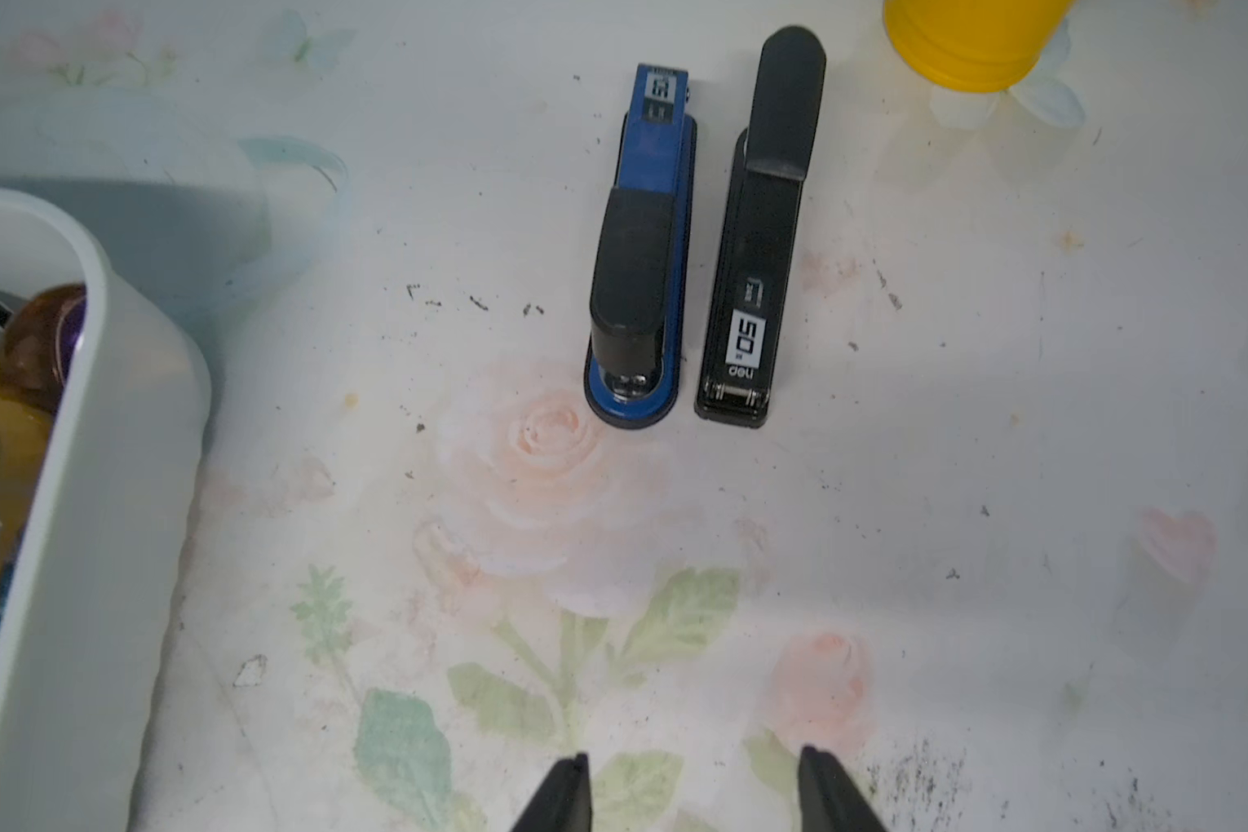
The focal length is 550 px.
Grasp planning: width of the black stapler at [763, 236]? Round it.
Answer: 3cm
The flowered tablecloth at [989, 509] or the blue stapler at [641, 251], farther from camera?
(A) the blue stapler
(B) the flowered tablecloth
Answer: B
